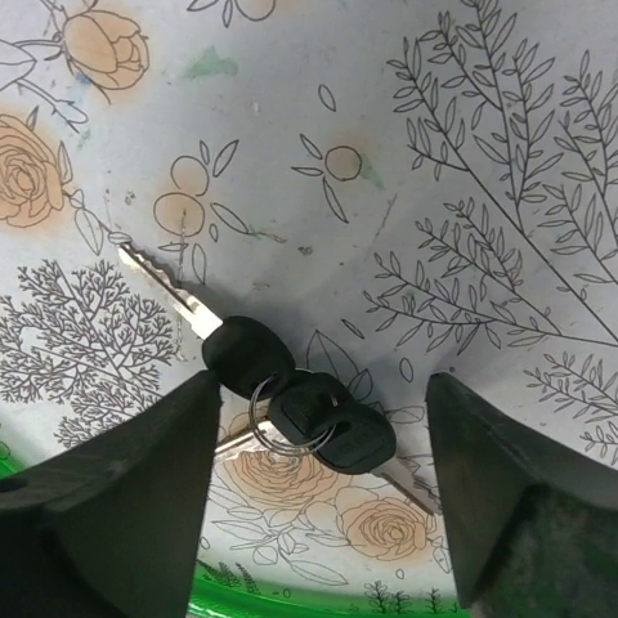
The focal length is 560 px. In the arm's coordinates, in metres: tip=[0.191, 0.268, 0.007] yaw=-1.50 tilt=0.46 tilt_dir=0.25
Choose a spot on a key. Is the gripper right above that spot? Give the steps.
Key: at (246, 354)
Where the gripper would land: (322, 383)
Offset right in the image: about -0.019 m
Offset up in the image: about 0.009 m
Image right, in the arm's axes = (cos(yaw), sin(yaw)) = (cos(-1.50), sin(-1.50)) = (0.071, -0.997)
Image up, in the arm's axes = (-sin(yaw), cos(yaw)) = (0.997, 0.071)
Move = offset right * image right + offset up * image up = -0.019 * (0.071, -0.997) + 0.009 * (0.997, 0.071) = (0.008, 0.020) m
Target = tip + move = (0.191, 0.268) + (0.008, 0.020) = (0.199, 0.288) m
Distance to move = sqrt(0.008^2 + 0.020^2) = 0.022 m
Lined up (within 0.02 m)? 0.022 >= 0.02, so no
